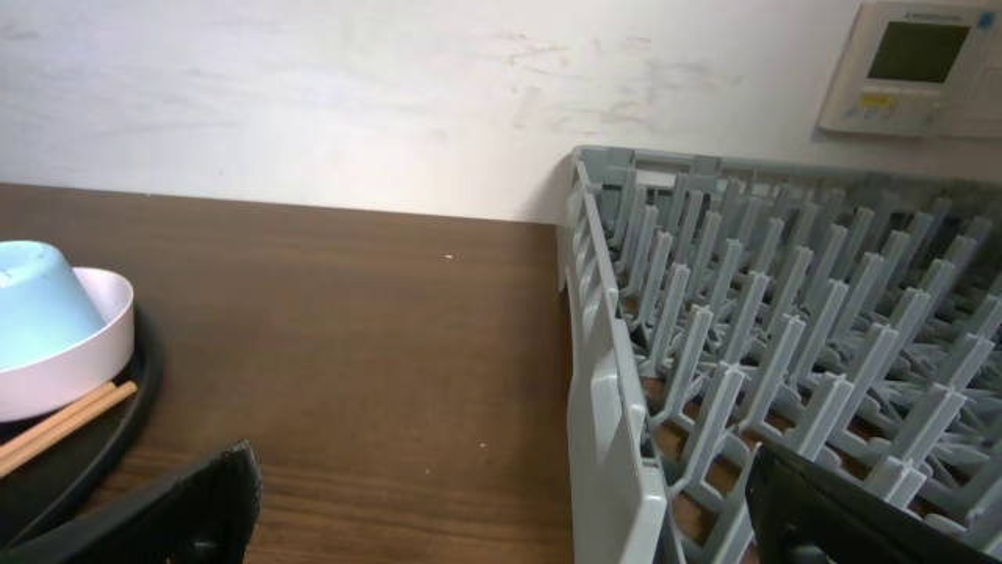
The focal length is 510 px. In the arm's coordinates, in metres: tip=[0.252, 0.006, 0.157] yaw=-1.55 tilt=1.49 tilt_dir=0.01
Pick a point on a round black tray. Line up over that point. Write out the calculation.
Round black tray: at (47, 488)
Where the gripper would land: below the image
Error right in the image ≈ -0.233 m
Error up in the image ≈ 0.116 m
Image right, in the arm's axes = (cos(yaw), sin(yaw)) = (cos(-1.55), sin(-1.55)) = (0.021, -1.000)
Image up, in the arm's axes = (-sin(yaw), cos(yaw)) = (1.000, 0.021)
Move = error right * image right + error up * image up = -0.233 * (0.021, -1.000) + 0.116 * (1.000, 0.021) = (0.111, 0.235) m
New position = tip + move = (0.252, 0.006) + (0.111, 0.235) = (0.363, 0.241) m
Length of the move = sqrt(0.111^2 + 0.235^2) = 0.260 m
Lined up before moving (within 0.02 m)? 0.260 >= 0.02, so no
